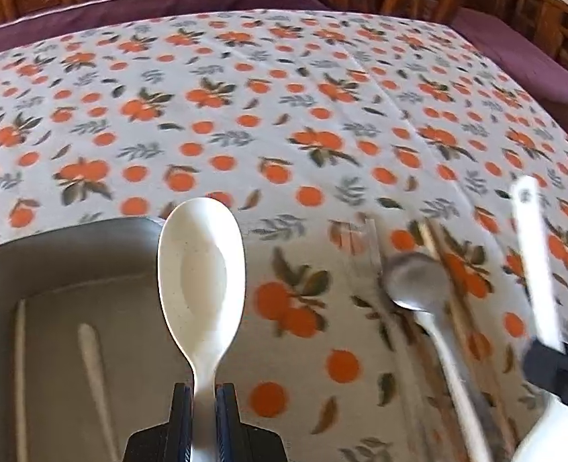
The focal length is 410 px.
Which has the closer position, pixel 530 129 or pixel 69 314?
pixel 69 314

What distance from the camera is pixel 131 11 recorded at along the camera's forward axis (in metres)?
0.868

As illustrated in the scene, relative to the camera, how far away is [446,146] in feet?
1.297

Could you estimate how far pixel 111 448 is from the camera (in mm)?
179

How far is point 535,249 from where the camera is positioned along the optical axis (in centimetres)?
16.2

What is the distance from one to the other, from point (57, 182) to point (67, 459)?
0.224 m

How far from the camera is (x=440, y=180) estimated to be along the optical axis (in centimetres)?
35.6

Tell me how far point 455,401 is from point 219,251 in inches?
6.80

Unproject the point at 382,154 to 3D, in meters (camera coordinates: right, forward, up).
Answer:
(0.091, 0.368, 0.071)

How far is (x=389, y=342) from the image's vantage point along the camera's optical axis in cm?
24.4

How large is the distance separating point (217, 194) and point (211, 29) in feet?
1.115

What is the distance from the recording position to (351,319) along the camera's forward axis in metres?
0.252

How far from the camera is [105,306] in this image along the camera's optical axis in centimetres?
23.3

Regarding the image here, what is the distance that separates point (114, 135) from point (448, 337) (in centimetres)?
31.8

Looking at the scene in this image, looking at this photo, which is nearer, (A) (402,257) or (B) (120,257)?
(B) (120,257)

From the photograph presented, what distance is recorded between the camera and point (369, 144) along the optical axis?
37.4cm

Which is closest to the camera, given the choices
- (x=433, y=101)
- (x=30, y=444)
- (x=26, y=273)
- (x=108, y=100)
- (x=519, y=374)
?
(x=30, y=444)

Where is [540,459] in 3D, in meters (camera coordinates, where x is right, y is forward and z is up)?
(0.132, 0.150, -0.100)

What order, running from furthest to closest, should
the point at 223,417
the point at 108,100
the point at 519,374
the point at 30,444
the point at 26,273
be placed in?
the point at 108,100, the point at 519,374, the point at 26,273, the point at 30,444, the point at 223,417

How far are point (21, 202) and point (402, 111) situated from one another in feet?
1.253

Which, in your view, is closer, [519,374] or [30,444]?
[30,444]

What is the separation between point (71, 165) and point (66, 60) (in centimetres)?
24.1

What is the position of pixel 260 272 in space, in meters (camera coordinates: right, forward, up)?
(-0.015, 0.267, -0.026)
